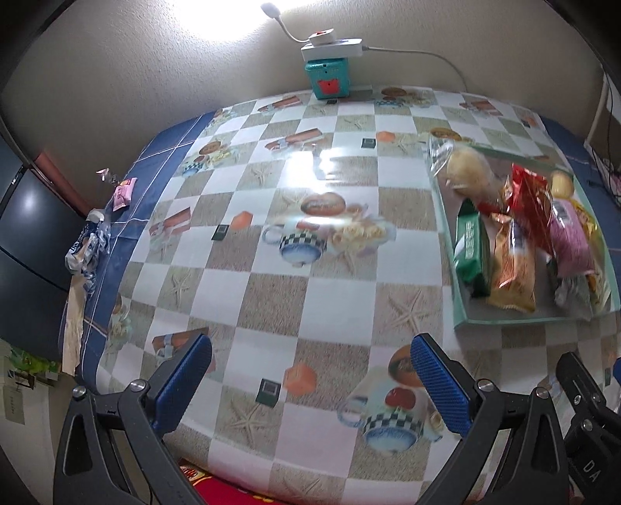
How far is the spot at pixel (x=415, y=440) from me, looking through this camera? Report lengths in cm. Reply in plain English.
Close to 14.3 centimetres.
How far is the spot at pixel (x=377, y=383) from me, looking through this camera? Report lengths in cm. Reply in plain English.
Close to 17.6 centimetres.
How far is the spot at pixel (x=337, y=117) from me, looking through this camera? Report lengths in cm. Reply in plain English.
Close to 34.9 centimetres.
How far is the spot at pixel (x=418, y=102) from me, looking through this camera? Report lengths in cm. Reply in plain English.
Close to 33.6 centimetres.
